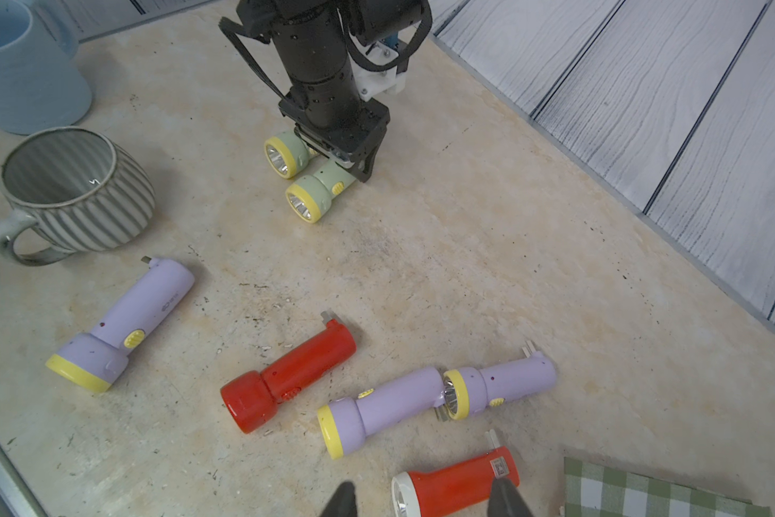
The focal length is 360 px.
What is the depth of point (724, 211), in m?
0.484
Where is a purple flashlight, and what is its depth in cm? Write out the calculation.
Location: (468, 390)
Edges: (321, 431), (548, 359)
Size in the image = sqrt((548 - 321)**2 + (431 - 359)**2) = 238 px
Physical size ~ 23.4 cm
Distance = focal length * physical size / size in the image = 360 * 23.4 / 238 = 35.4 cm
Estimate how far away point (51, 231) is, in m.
0.308
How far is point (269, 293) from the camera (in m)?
0.382
